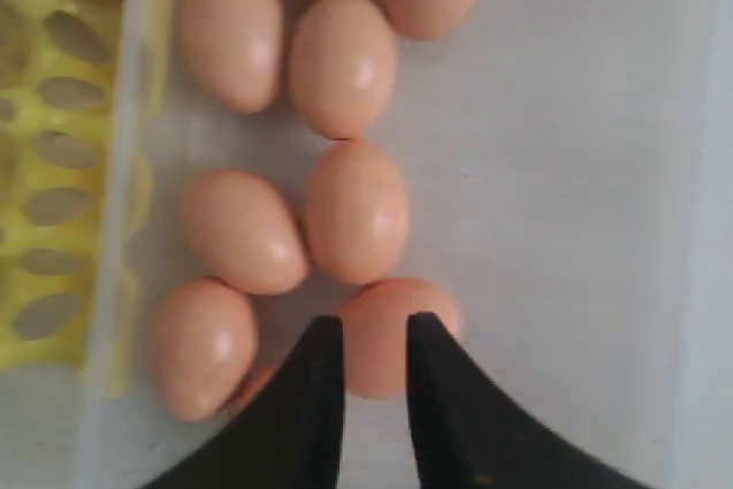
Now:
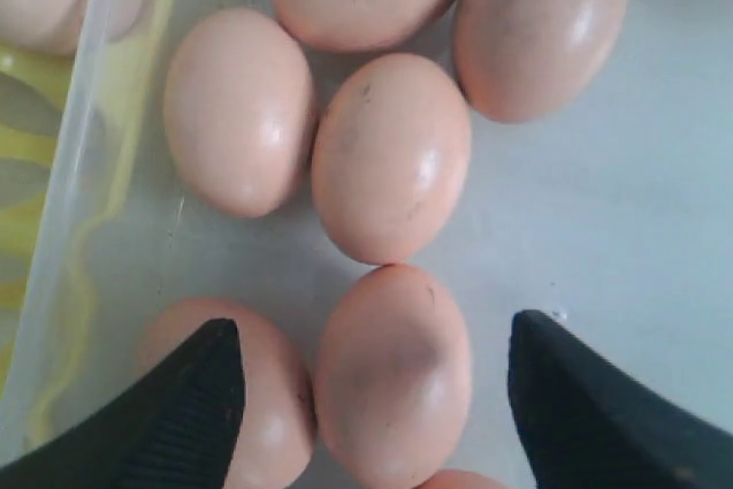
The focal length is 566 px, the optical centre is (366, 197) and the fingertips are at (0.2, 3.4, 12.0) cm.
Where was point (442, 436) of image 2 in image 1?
[390, 251]
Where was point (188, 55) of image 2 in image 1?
out of view
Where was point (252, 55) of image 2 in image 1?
out of view
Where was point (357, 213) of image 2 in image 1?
[321, 101]
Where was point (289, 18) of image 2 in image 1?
out of view
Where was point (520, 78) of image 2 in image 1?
[422, 7]
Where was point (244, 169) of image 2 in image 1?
[242, 78]
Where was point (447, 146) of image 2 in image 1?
[377, 53]
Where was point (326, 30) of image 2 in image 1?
out of view
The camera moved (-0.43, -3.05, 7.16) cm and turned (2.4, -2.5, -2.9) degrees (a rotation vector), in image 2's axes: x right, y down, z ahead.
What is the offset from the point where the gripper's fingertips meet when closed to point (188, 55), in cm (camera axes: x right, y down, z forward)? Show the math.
In image 1: out of view, so can't triangulate
Estimated depth ≈ 14.3 cm
Right of the camera = (x − centre x) × depth ÷ focal length = (188 − 366) × 14.3 ÷ 566 = -4.5 cm
Down from the camera = (y − centre y) × depth ÷ focal length = (55 − 197) × 14.3 ÷ 566 = -3.6 cm
From the fingertips = (right, down, depth) − fingertips = (-4.5, -3.6, 14.3) − (0.2, 3.4, 12.0) = (-4.7, -7.0, 2.3) cm
Is that point where the fingertips would close? no
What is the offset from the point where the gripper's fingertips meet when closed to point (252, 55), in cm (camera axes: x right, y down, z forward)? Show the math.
In image 1: out of view, so can't triangulate
Estimated depth ≈ 14.0 cm
Right of the camera = (x − centre x) × depth ÷ focal length = (252 − 366) × 14.0 ÷ 566 = -2.8 cm
Down from the camera = (y − centre y) × depth ÷ focal length = (55 − 197) × 14.0 ÷ 566 = -3.5 cm
From the fingertips = (right, down, depth) − fingertips = (-2.8, -3.5, 14.0) − (0.2, 3.4, 12.0) = (-3.0, -6.9, 2.0) cm
Is that point where the fingertips would close? no
